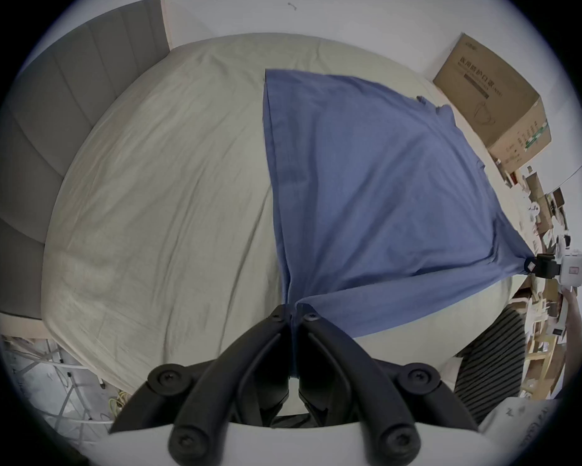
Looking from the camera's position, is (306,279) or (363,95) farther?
(363,95)

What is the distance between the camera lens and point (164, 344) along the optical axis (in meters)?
0.129

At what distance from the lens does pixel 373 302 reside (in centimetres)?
15.9

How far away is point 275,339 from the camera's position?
7.0 cm

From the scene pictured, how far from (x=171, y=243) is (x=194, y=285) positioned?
0.053 metres

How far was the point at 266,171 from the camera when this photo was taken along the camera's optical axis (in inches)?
7.90

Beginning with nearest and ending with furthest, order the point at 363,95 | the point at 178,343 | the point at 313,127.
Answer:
1. the point at 178,343
2. the point at 313,127
3. the point at 363,95

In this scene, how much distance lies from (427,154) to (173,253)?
1.411 ft

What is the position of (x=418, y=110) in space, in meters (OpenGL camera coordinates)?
(0.327, 0.315, -0.306)

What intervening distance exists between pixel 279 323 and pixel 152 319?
15.7 cm

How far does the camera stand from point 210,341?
0.140 meters

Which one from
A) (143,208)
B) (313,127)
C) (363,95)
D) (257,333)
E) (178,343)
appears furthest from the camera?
(363,95)

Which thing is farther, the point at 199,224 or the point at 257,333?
the point at 199,224

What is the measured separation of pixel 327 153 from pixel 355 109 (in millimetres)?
145

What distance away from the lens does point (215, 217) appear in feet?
0.581

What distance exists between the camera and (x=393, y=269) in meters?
0.181

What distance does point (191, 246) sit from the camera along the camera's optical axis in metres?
0.166

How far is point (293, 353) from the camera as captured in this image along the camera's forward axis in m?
0.087

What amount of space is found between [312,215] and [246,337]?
145 millimetres

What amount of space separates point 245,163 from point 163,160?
122 mm

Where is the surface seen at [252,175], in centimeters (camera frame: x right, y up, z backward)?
(-4.5, 6.7, -19.7)

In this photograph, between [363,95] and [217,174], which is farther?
[363,95]

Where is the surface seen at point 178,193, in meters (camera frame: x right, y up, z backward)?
(-0.133, 0.046, -0.180)
